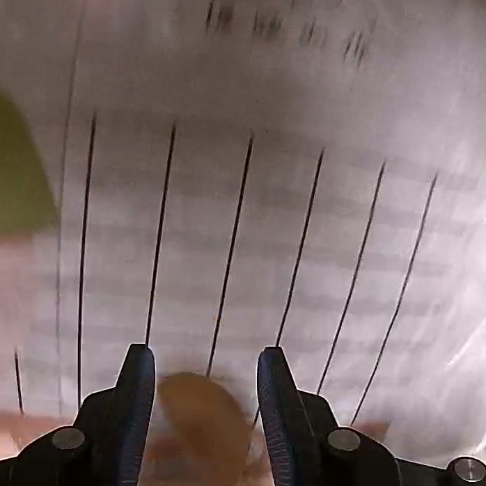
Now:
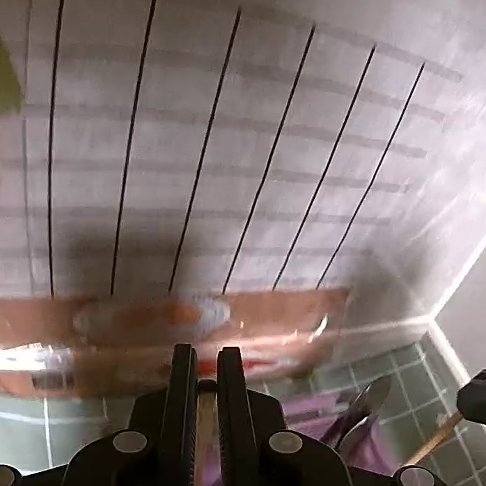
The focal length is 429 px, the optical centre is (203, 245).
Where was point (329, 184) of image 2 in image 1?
[355, 309]
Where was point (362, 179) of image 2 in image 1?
[388, 302]
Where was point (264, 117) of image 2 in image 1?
[284, 239]
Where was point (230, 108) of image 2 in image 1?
[250, 230]
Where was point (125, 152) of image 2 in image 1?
[152, 273]
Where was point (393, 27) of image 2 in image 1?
[399, 139]
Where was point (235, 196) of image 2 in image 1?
[261, 321]
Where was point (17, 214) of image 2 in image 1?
[48, 330]
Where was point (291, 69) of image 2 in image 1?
[305, 189]
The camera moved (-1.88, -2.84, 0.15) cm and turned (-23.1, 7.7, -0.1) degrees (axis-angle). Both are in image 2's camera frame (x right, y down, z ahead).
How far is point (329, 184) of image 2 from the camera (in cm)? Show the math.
Match in image 1: (355, 309)
Lens distortion: too large to triangulate
Estimated depth: about 26.7 cm
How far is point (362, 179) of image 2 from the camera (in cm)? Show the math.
Match in image 1: (388, 302)
Lens distortion: too large to triangulate
Estimated depth: about 27.1 cm
